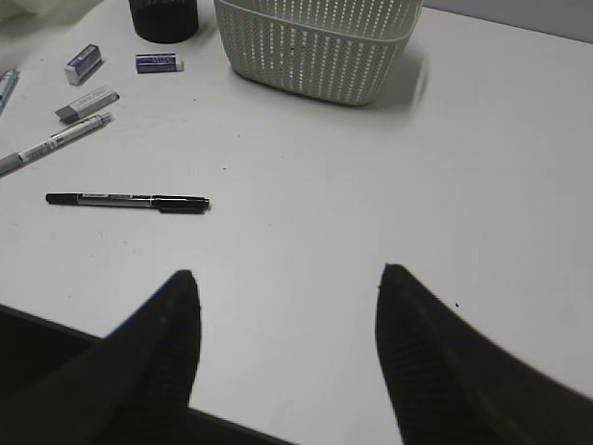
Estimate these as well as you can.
From where the picture was taken, the black pen located at x=127, y=200 is about 406 mm away.
From the lens, the basket located at x=312, y=41 is about 445 mm away.
In camera coordinates, the point at x=183, y=267 has a depth of 379 mm.
Depth comparison of the point at x=410, y=298 and the point at x=207, y=232: the farther is the point at x=207, y=232.
The estimated depth of the point at x=455, y=47 from the camera is 583 mm.
The point at x=332, y=27 lies at roughly 575 mm from the camera.
The point at x=112, y=166 appears at a camera distance of 433 mm.
